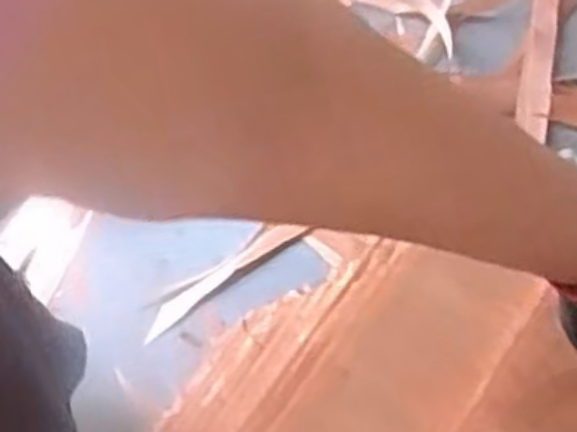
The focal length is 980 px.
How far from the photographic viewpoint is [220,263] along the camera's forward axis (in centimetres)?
133.4

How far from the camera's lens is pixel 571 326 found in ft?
1.942

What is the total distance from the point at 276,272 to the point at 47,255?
317 mm

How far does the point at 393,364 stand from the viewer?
1.937 feet

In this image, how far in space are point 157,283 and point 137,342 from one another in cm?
8.4

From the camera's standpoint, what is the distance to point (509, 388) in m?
0.589

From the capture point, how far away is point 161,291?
4.378 ft

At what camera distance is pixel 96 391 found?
1302 millimetres

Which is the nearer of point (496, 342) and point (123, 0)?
point (123, 0)

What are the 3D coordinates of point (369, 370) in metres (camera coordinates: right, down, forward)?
(0.047, 0.091, 0.588)

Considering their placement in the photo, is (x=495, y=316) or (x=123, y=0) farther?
(x=495, y=316)

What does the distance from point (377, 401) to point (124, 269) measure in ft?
2.646

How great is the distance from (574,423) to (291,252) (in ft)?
2.561

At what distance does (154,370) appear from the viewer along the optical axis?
51.65 inches

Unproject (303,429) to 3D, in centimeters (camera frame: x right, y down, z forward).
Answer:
(0.8, 12.4, 57.7)

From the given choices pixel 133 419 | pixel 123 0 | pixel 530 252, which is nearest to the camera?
pixel 123 0

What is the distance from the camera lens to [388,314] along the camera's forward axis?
0.601 meters

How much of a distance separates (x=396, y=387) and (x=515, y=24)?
1.013m

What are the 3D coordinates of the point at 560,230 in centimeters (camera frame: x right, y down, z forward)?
(11.3, 0.6, 41.9)

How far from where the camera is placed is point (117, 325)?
4.366ft

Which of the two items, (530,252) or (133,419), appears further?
(133,419)

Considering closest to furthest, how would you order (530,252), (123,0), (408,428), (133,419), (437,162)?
1. (123,0)
2. (437,162)
3. (530,252)
4. (408,428)
5. (133,419)

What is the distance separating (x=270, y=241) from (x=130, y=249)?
0.194m
